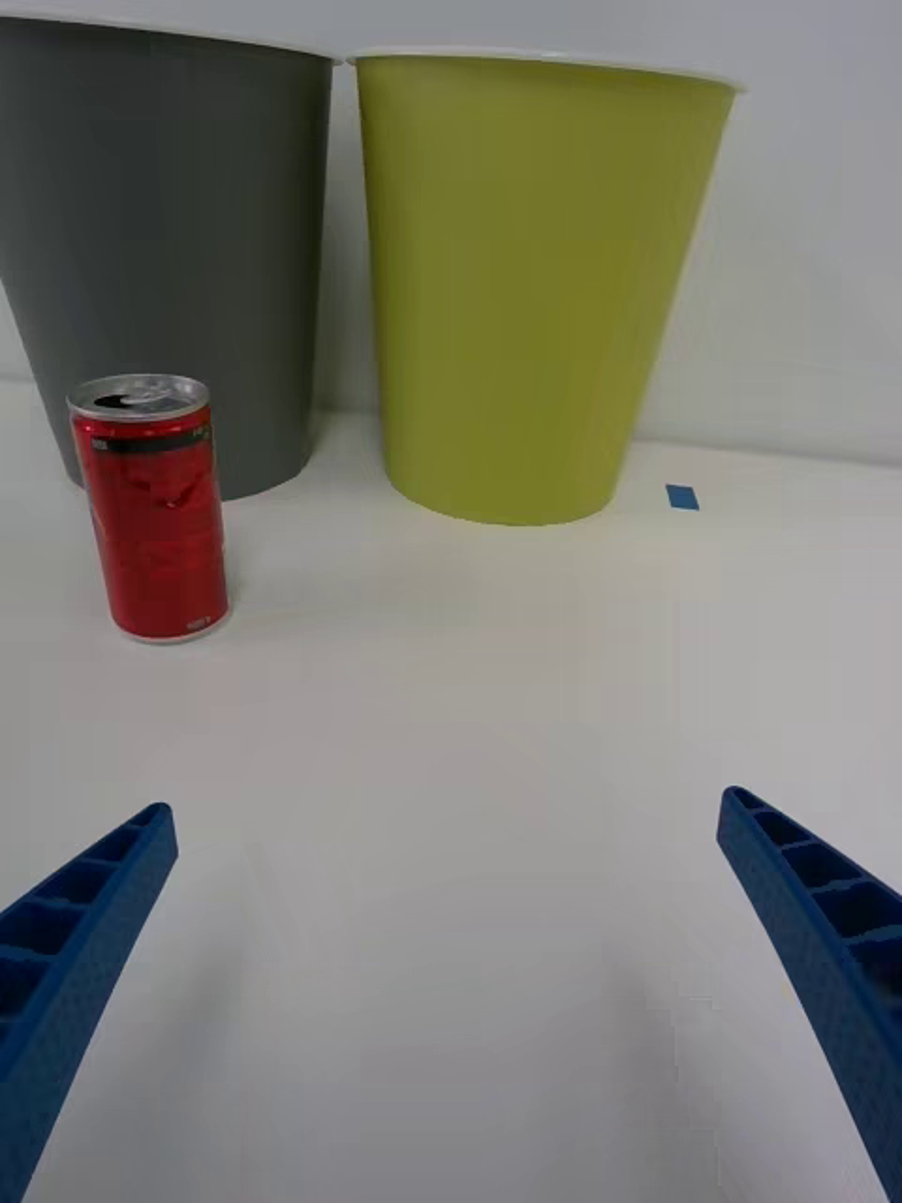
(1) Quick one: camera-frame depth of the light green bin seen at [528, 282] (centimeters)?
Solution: Around 36.1cm
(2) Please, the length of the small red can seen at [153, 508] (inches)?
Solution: Around 4.4in
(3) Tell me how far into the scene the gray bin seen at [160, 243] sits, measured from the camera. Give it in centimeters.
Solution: Around 35.1cm
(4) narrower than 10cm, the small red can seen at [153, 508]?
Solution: Yep
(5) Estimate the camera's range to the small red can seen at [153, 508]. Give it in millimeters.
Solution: Around 286mm
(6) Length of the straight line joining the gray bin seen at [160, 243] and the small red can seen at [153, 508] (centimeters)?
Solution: Around 15.2cm
